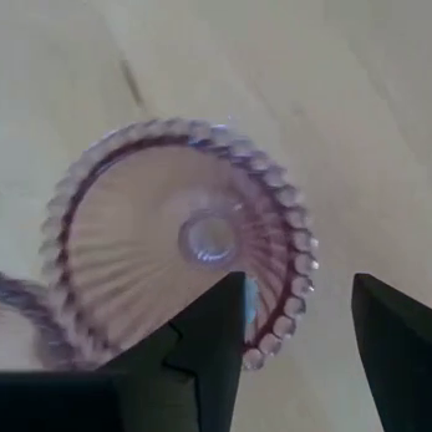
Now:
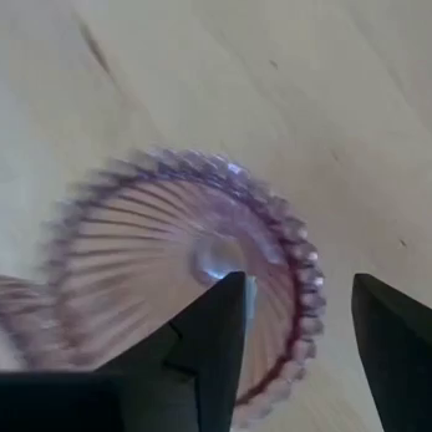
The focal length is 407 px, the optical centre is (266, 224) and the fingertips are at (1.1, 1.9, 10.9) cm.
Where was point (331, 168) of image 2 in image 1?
[339, 206]
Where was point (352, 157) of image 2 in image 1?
[360, 198]
